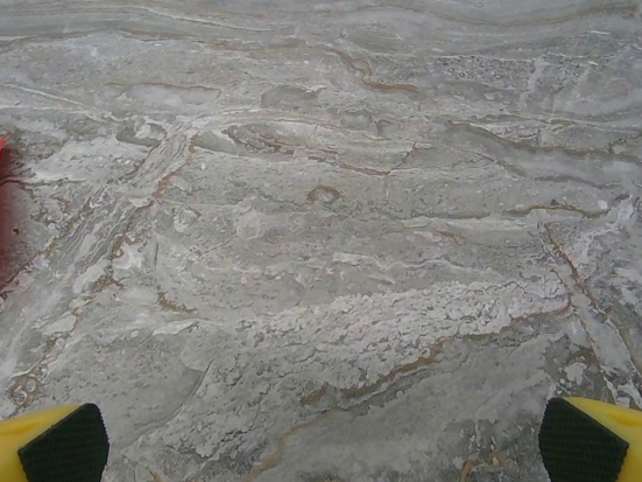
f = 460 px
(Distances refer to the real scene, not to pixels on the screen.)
- How far is it from the point at (x=191, y=326) over to the point at (x=110, y=419)? A rough figure will do.
- 4 cm.
- How much distance separates the camera from the point at (x=571, y=294)? A rough figure will do.
- 17 cm.
- Are the camera and the point at (x=110, y=419) less than 31 cm apart? Write 1 for yes and 0 for no.
- 1
- Given the point at (x=90, y=154) and the point at (x=191, y=326), return the one farther from the camera.
- The point at (x=90, y=154).
